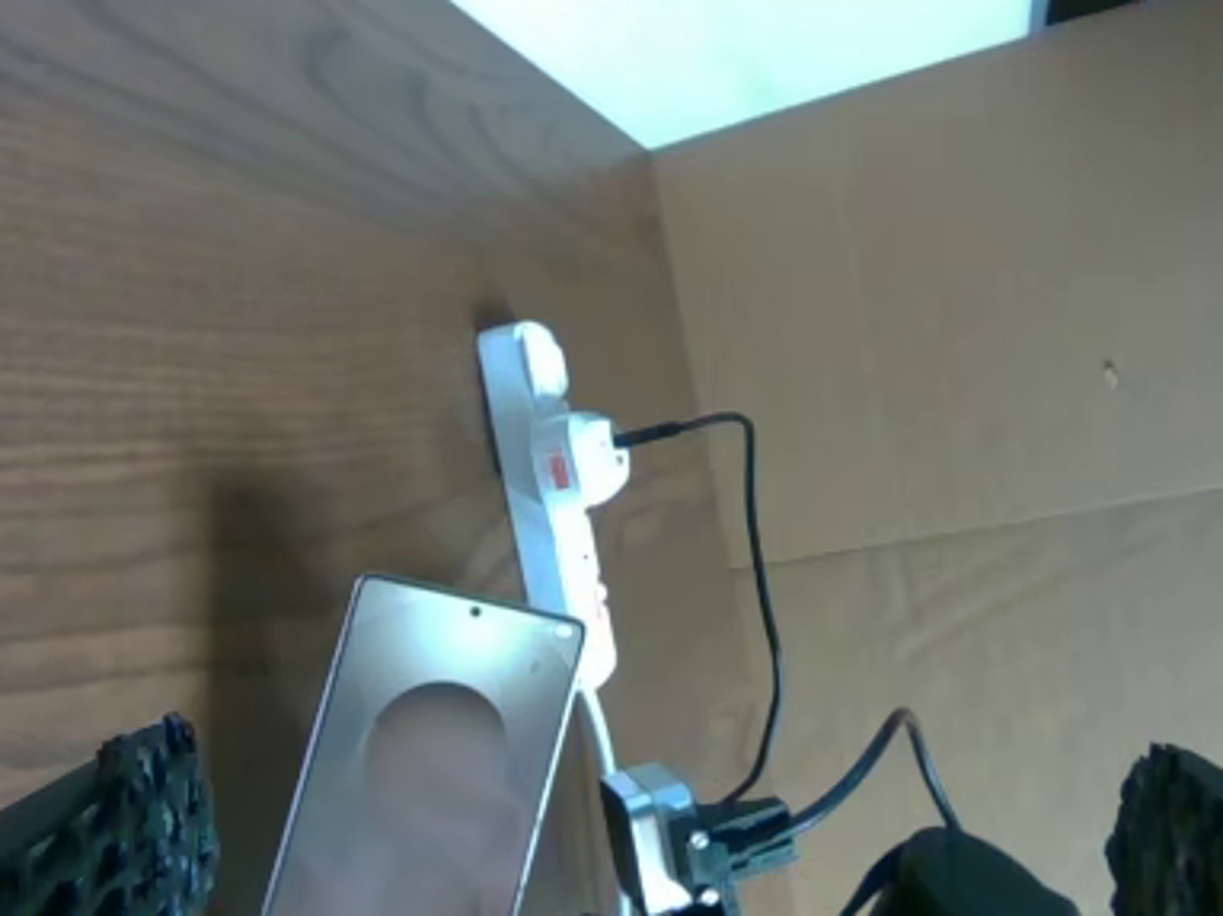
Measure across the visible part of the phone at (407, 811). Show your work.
Physical span ≈ 7.7 cm
Opposite edges: (300, 783), (531, 845)
Span in the image = √((531 - 300)² + (845 - 783)²) = 239 px
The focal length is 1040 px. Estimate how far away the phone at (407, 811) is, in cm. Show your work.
Distance from the camera = focal length · physical span / span in the image = 1040 · 7.7 / 239 = 33.5 cm
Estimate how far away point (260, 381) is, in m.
0.392
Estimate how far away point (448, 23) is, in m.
0.615
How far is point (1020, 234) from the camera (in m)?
0.883
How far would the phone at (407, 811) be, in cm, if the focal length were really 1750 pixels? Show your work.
Distance from the camera = focal length · physical span / span in the image = 1750 · 7.7 / 239 = 56.4 cm
